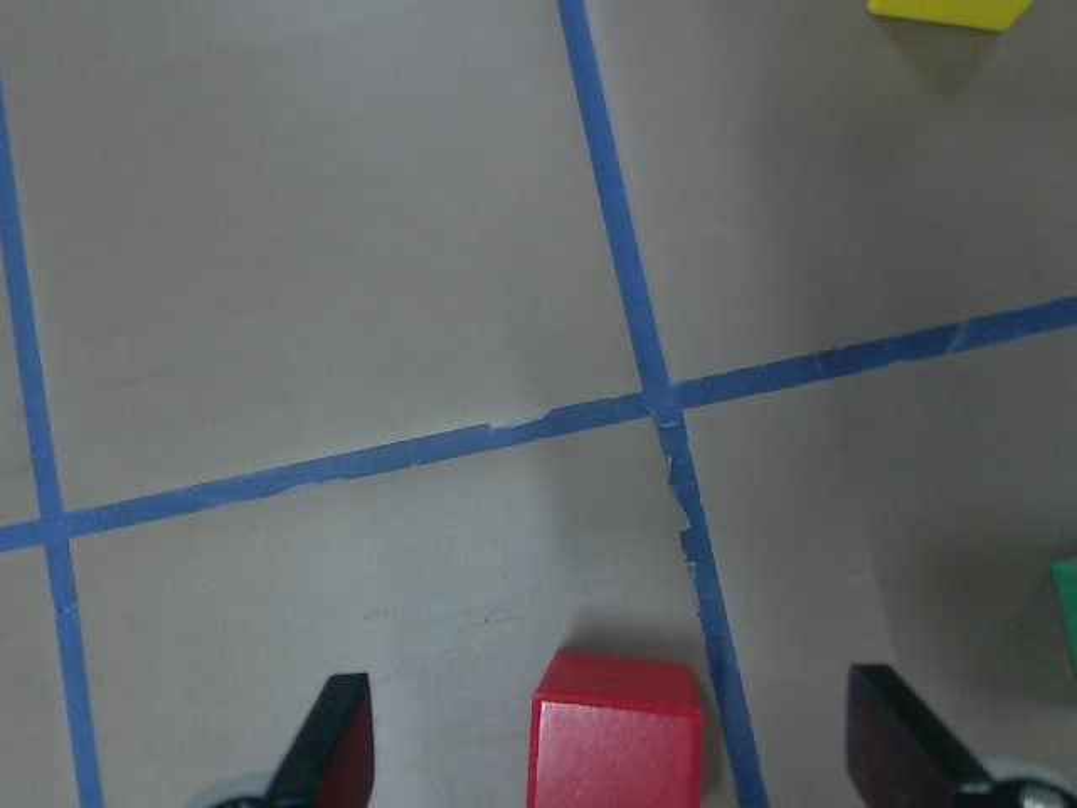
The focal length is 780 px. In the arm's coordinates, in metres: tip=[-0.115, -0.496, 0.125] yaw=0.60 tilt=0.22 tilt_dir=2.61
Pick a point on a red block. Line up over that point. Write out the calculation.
Red block: pixel (615, 722)
Where the gripper would land: (612, 597)
Gap right in the image ~ 0.000 m
Gap up in the image ~ -0.028 m
Image right, in the arm's axes = (cos(yaw), sin(yaw)) = (cos(0.60), sin(0.60)) = (0.825, 0.565)
Image up, in the arm's axes = (-sin(yaw), cos(yaw)) = (-0.565, 0.825)
Move = gap right * image right + gap up * image up = 0.000 * (0.825, 0.565) + (-0.028) * (-0.565, 0.825) = (0.016, -0.023) m
Goal = tip + move = (-0.115, -0.496) + (0.016, -0.023) = (-0.099, -0.519) m
Length of the move = sqrt(0.016**2 + (-0.023)**2) = 0.028 m
Lined up to begin with (within 0.02 m)? 0.028 >= 0.02, so no
